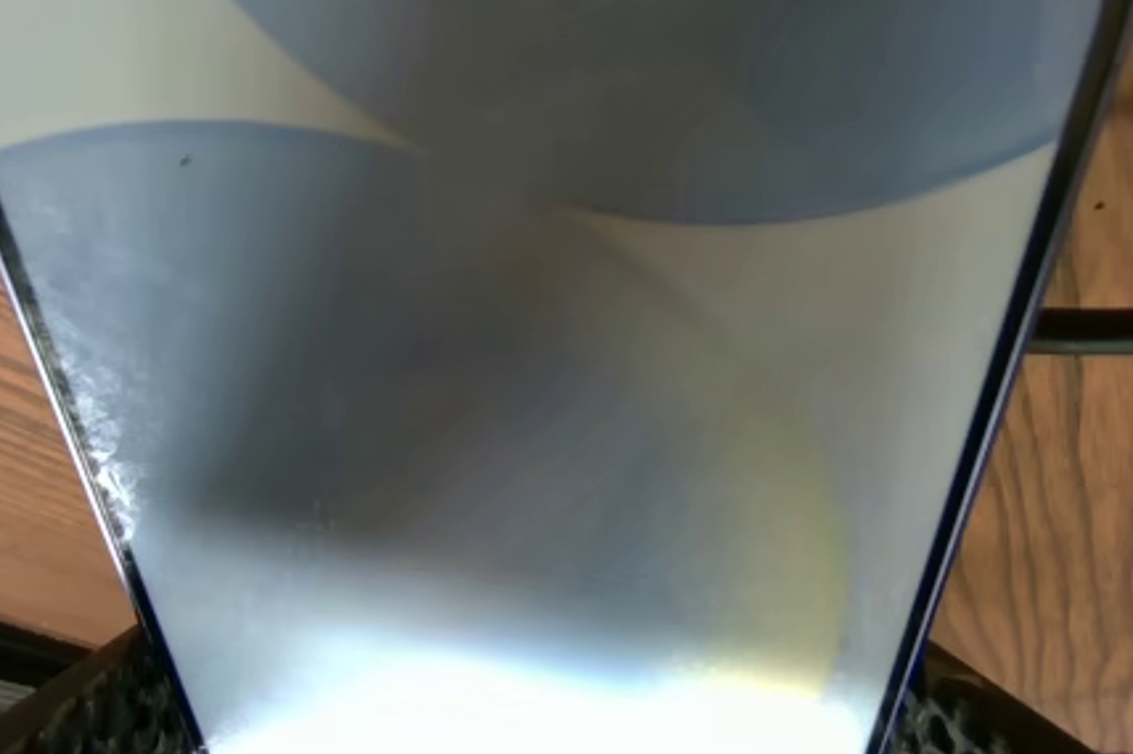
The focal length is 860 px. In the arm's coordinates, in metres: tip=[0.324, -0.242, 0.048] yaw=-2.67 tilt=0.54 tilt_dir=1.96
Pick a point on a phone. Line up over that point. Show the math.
Phone: pixel (525, 199)
Spot straight below the gripper: (538, 676)
Error right in the image ≈ -0.002 m
Error up in the image ≈ 0.055 m
Image right, in the arm's axes = (cos(yaw), sin(yaw)) = (cos(-2.67), sin(-2.67)) = (-0.891, -0.454)
Image up, in the arm's axes = (-sin(yaw), cos(yaw)) = (0.454, -0.891)
Move = error right × image right + error up × image up = -0.002 × (-0.891, -0.454) + 0.055 × (0.454, -0.891) = (0.027, -0.048) m
New position = tip + move = (0.324, -0.242) + (0.027, -0.048) = (0.351, -0.290) m
Distance to move = √(0.027² + (-0.048)²) = 0.055 m
Lined up before moving (within 0.02 m)? 0.055 ≥ 0.02, so no
